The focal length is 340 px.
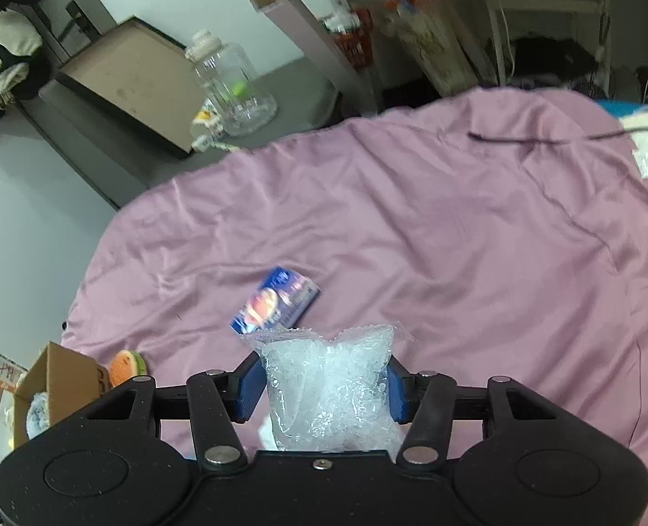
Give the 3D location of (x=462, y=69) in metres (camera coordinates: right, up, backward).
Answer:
(0.281, 0.397, -0.567)

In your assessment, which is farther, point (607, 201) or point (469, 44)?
point (469, 44)

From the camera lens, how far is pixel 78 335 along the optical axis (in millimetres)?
432

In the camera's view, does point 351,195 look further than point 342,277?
Yes

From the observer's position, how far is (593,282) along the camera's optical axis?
0.591 ft

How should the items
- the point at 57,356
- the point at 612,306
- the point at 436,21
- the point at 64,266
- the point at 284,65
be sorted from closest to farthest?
the point at 612,306 → the point at 57,356 → the point at 436,21 → the point at 284,65 → the point at 64,266

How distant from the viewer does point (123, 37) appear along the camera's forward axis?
24.80 inches

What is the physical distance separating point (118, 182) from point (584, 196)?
1.61 metres

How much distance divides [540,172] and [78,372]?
0.53 meters

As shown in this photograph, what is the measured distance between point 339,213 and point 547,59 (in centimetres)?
68.4

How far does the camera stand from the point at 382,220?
0.943 feet

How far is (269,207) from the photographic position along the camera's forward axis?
1.231 ft

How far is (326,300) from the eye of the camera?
0.902ft

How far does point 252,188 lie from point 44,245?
1.31m

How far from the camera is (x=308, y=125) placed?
0.51m

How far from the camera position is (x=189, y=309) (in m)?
0.35

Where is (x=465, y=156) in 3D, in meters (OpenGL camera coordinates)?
(0.140, 0.107, -0.303)

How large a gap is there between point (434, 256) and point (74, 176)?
1.65 m

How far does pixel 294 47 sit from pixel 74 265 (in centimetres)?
129.2

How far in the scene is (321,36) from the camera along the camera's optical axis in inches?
16.06

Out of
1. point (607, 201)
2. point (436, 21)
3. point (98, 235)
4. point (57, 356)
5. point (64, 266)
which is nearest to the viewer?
point (607, 201)

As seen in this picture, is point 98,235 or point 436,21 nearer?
point 436,21

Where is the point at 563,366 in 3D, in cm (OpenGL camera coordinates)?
(14.7, -6.2, -16.3)
